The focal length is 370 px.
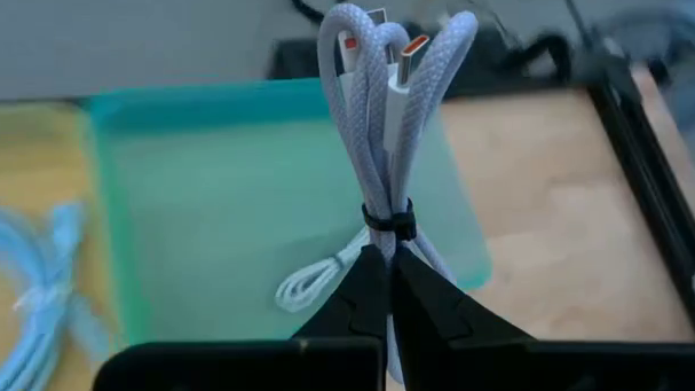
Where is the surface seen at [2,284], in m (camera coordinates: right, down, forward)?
(-0.212, 0.055, 0.227)

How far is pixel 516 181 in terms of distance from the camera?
425 millimetres

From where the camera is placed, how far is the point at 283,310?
287 millimetres

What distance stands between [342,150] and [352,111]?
261 millimetres

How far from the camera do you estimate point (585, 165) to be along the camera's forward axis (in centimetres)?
48.1

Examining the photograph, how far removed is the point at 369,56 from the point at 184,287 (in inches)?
9.46

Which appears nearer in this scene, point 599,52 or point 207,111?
point 207,111

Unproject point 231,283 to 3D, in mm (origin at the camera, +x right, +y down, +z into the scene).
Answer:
(-86, 66, 277)

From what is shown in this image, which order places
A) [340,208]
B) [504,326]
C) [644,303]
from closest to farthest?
[504,326]
[340,208]
[644,303]

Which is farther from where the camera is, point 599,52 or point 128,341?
point 599,52

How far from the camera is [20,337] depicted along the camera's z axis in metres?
0.220

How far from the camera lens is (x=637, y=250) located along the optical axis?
18.54 inches

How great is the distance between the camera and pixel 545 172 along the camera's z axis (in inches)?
17.64

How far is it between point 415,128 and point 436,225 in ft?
0.972

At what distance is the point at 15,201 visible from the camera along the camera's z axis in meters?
0.241

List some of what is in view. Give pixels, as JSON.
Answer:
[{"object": "black tie", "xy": [389, 225]}, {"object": "small white cable", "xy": [313, 286]}]

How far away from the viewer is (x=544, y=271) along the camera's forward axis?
403mm
